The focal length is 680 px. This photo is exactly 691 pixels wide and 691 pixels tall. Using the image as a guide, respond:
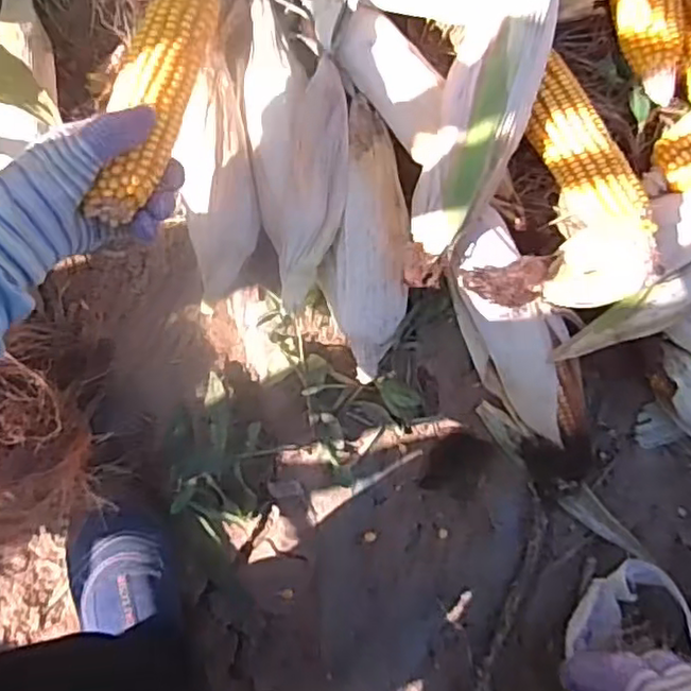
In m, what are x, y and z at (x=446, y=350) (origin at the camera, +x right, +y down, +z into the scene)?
(0.081, 0.000, 0.582)

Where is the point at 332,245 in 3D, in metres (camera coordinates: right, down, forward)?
(-0.012, -0.082, 0.540)

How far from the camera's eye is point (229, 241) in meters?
0.51

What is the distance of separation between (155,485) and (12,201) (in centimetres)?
31.2

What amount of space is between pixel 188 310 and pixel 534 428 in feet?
0.98

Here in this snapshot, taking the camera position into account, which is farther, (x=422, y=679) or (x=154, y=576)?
(x=422, y=679)

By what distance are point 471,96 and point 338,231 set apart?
147 millimetres

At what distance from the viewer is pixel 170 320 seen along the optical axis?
1.930 ft

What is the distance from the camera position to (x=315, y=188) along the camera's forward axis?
52.3 cm

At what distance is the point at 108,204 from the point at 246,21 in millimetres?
229

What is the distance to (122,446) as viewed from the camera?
1.942 feet

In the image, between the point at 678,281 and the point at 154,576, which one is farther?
the point at 154,576

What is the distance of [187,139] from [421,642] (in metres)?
0.46

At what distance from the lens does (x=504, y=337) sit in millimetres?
541

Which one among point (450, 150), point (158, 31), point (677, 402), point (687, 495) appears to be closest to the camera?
point (158, 31)

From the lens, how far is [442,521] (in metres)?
0.62

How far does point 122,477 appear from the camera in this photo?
592 millimetres

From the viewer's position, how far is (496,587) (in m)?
0.63

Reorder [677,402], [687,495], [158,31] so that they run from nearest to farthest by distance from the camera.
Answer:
[158,31] < [677,402] < [687,495]

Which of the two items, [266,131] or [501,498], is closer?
[266,131]

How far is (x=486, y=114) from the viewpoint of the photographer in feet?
1.50

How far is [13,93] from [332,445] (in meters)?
0.37

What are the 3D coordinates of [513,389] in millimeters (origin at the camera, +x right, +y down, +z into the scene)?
(128, 28, 558)
